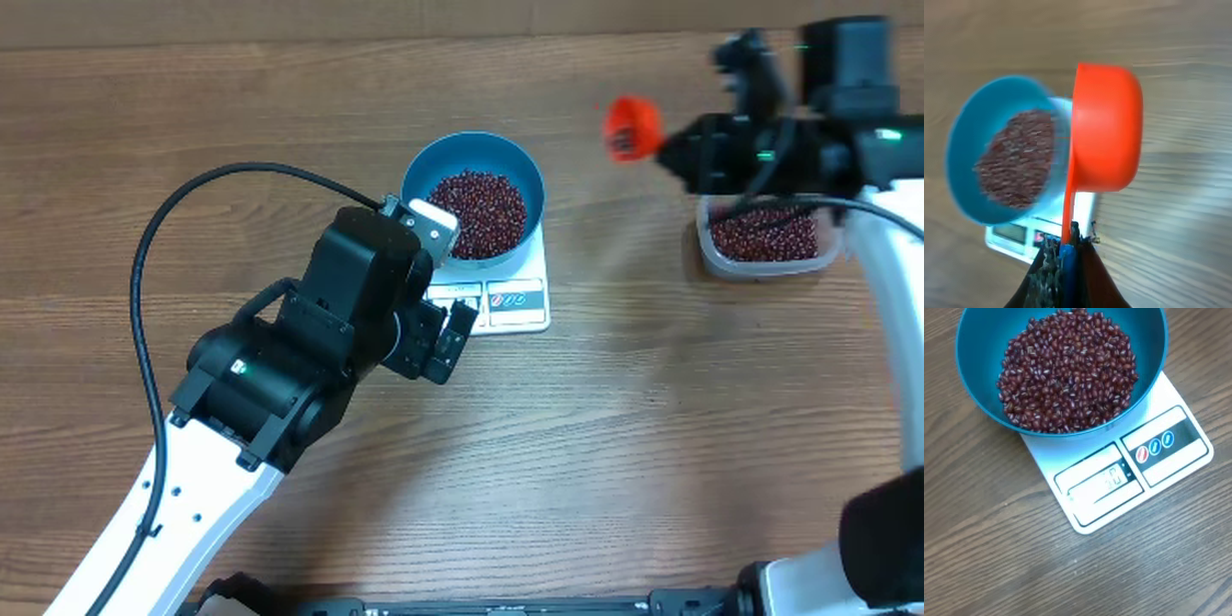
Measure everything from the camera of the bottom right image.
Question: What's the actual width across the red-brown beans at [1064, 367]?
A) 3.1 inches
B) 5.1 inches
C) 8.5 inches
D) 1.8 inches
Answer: B)

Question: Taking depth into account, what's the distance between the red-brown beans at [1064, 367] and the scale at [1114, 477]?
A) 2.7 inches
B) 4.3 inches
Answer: B)

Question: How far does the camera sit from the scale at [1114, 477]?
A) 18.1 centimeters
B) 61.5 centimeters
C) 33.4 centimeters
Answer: C)

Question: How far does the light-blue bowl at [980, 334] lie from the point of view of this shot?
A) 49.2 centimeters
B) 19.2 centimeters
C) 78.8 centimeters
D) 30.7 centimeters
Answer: D)

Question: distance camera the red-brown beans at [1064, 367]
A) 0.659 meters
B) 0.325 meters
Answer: B)

